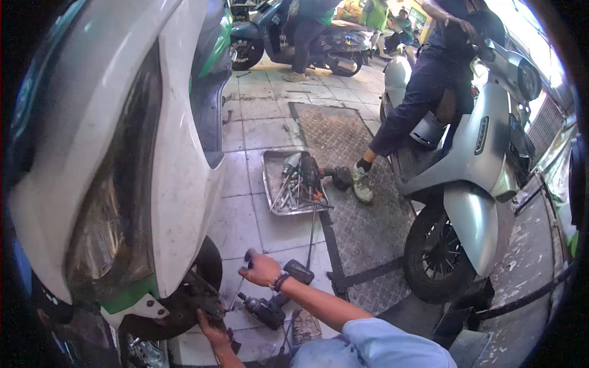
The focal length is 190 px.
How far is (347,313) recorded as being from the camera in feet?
1.185

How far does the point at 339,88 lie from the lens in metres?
1.851

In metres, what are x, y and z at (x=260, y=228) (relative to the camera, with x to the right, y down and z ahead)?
(-0.156, 0.206, 0.803)

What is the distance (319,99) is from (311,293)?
5.168ft

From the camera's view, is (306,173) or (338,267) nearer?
(338,267)

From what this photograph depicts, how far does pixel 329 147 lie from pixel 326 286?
0.837 metres

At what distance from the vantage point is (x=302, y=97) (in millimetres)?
1561

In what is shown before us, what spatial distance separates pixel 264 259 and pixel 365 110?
1655 mm

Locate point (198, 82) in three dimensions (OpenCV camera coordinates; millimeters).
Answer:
(-415, -422, 644)

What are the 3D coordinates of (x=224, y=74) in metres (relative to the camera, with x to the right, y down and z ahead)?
(-0.331, -0.500, 0.728)

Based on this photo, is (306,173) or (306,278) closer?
(306,278)

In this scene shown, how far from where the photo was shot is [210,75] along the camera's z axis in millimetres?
678

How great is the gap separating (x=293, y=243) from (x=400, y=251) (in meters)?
0.572

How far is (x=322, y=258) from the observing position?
2.522 feet

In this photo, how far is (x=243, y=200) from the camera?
0.878m

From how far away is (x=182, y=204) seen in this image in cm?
16.7

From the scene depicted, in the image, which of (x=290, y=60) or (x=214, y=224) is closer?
(x=214, y=224)

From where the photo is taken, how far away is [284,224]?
0.828 m

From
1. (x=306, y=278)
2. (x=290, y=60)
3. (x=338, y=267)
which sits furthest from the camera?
(x=290, y=60)

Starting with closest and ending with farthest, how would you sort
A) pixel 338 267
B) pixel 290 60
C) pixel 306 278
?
1. pixel 306 278
2. pixel 338 267
3. pixel 290 60

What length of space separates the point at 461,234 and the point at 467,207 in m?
0.096

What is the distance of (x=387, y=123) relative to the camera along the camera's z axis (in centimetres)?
86.0

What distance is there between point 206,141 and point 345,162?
2.749 ft
